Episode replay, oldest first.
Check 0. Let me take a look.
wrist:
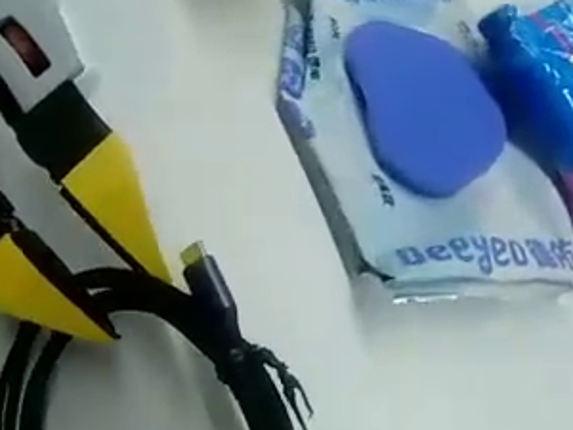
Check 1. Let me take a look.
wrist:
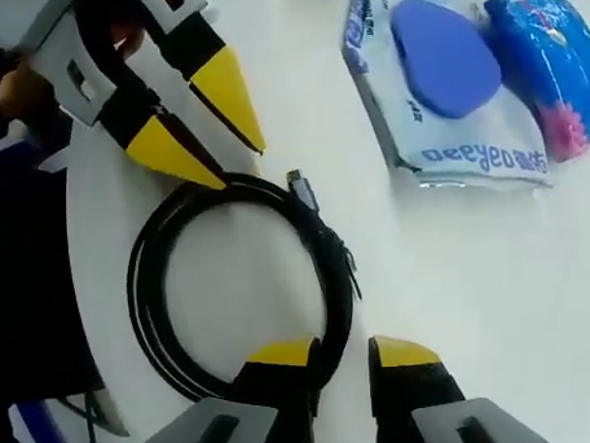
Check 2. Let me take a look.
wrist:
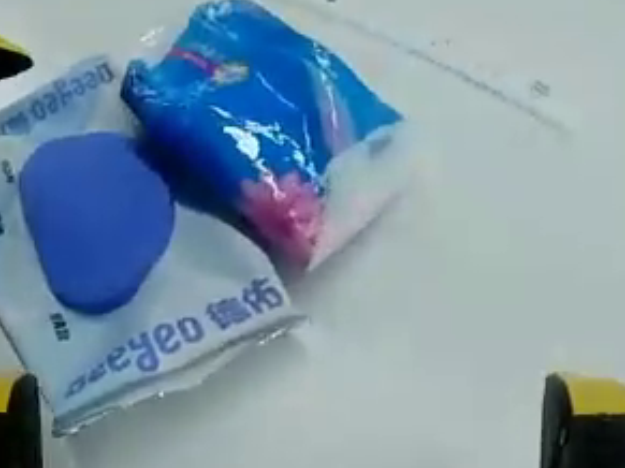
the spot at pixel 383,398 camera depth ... 17 centimeters
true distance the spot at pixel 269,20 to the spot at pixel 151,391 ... 17 centimeters
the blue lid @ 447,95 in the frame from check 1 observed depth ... 13 centimeters
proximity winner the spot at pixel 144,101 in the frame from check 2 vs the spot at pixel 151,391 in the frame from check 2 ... the spot at pixel 151,391 in the frame from check 2
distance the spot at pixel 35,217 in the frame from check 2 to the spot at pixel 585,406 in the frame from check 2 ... 23 centimeters
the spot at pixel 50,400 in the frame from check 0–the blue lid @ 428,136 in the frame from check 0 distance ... 20 centimeters
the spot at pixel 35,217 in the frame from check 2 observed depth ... 19 centimeters
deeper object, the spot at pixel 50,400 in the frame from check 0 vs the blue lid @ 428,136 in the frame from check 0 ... the blue lid @ 428,136 in the frame from check 0
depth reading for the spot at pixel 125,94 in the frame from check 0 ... 20 centimeters
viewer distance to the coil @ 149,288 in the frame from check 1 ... 15 centimeters
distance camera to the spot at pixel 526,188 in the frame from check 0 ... 17 centimeters
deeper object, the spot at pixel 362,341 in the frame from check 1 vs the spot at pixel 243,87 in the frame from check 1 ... the spot at pixel 362,341 in the frame from check 1
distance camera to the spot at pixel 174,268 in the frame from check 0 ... 16 centimeters
